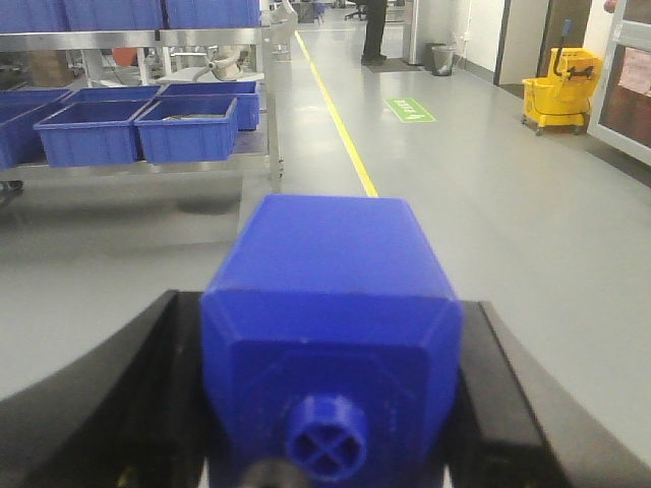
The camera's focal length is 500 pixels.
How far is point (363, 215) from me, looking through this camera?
0.112 metres.
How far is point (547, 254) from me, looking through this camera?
2.071 metres.
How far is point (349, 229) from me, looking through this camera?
0.104 metres.
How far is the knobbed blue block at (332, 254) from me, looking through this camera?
0.093 metres.
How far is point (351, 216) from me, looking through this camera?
0.111 metres.
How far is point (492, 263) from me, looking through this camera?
2.017 metres.
